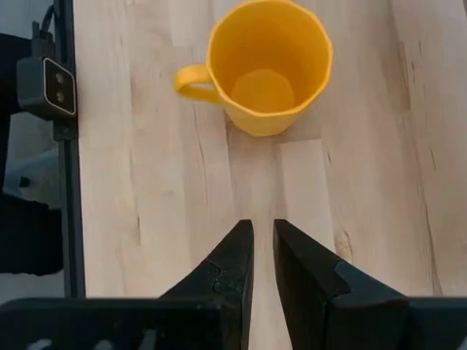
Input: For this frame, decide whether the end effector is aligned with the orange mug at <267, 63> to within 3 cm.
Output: no
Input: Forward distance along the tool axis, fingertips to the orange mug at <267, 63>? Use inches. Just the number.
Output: 8.9
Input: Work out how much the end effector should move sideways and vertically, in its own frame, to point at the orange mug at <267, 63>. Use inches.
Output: right by 0.7, up by 2.1
